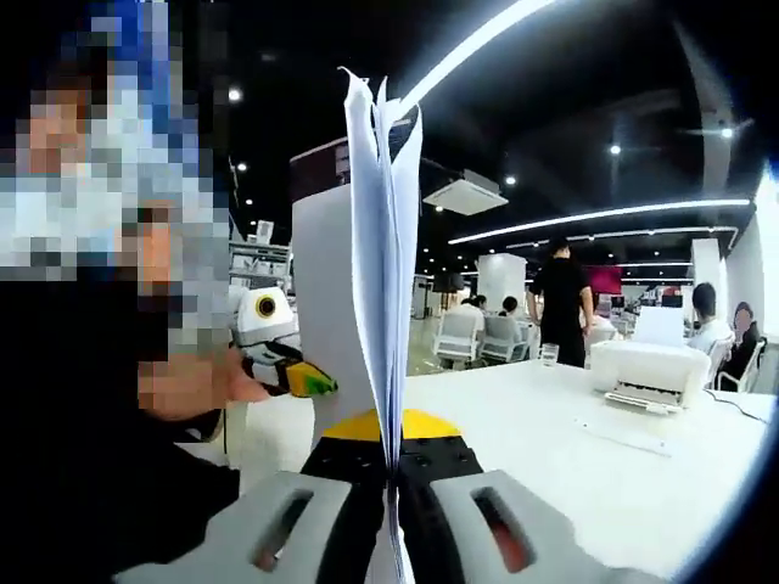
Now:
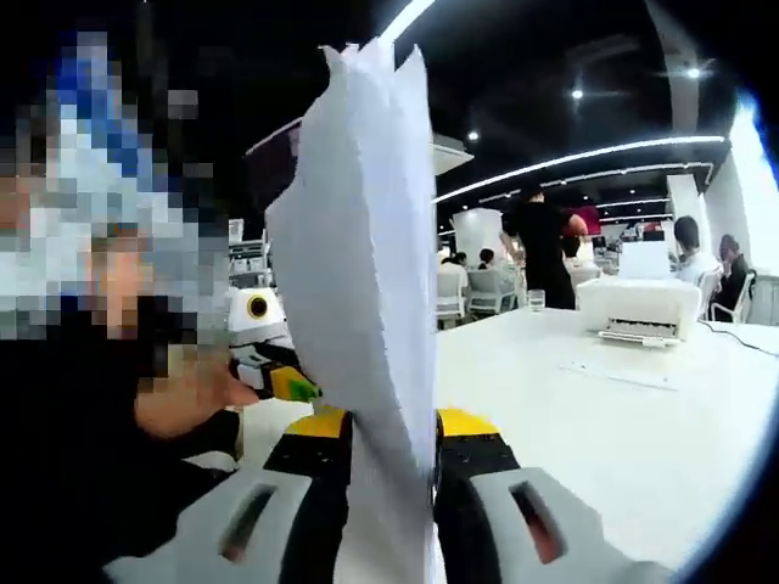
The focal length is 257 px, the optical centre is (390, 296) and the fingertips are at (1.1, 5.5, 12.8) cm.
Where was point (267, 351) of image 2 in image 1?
[278, 348]
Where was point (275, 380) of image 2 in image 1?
[291, 376]
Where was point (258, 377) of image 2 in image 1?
[273, 374]
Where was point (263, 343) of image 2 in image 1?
[273, 342]
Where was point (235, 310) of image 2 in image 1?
[244, 310]
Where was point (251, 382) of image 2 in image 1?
[265, 379]
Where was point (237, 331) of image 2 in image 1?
[246, 331]
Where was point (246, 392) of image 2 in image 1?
[256, 389]
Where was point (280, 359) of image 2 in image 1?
[294, 356]
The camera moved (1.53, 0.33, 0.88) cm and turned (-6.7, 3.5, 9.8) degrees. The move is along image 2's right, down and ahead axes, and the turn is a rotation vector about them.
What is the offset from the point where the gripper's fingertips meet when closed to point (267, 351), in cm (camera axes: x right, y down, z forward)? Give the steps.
Match in image 1: (278, 348)
Lens distortion: too large to triangulate
Estimated depth ≈ 24.7 cm
Right of the camera ≈ -13.1 cm
Down from the camera ≈ 5.8 cm
Offset = (right, down, depth) - fingertips = (-13.1, 5.8, 24.7) - (1.1, 5.5, 12.8) = (-14.2, 0.3, 11.9) cm
If I closed now, would that point be between the fingertips? no
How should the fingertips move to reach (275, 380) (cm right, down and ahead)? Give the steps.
Match in image 1: (291, 376)
Lens distortion: too large to triangulate
Estimated depth ≈ 20.8 cm
Right of the camera ≈ -10.4 cm
Down from the camera ≈ 7.6 cm
Offset = (right, down, depth) - fingertips = (-10.4, 7.6, 20.8) - (1.1, 5.5, 12.8) = (-11.5, 2.1, 8.0) cm
If I closed now, would that point be between the fingertips? no
